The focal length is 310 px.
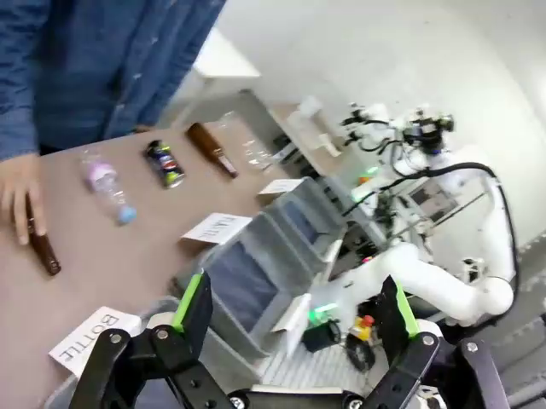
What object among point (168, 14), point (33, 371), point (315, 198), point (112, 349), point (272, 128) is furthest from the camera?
point (272, 128)

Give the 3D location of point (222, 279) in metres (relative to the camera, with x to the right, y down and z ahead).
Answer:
(-0.110, 0.154, 0.654)

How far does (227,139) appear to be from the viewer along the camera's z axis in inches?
39.50

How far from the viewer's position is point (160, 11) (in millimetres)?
451

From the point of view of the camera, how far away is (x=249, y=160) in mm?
1032

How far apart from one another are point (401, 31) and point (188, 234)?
2.684 m

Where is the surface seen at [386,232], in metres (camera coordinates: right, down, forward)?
(0.775, 0.159, 2.027)

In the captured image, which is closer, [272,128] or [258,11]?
[258,11]

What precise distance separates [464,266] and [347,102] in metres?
1.840

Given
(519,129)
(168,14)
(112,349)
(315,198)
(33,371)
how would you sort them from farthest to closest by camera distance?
(519,129), (315,198), (168,14), (33,371), (112,349)

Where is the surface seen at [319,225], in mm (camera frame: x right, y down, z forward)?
(160, 56, 1061)

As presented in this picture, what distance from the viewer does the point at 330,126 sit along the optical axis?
2.579 m

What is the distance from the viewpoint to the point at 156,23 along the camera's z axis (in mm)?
470

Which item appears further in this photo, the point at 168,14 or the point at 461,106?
the point at 461,106

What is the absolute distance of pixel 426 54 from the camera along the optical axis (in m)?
2.286

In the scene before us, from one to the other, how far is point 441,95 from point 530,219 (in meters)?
1.641

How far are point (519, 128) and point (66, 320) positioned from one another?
3.298 meters

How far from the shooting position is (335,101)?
111.09 inches

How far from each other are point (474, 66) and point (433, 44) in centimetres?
42.6

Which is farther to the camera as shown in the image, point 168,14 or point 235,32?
point 235,32

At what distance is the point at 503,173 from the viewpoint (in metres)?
2.397

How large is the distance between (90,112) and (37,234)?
31.5 centimetres

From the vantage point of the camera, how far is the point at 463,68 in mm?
2195
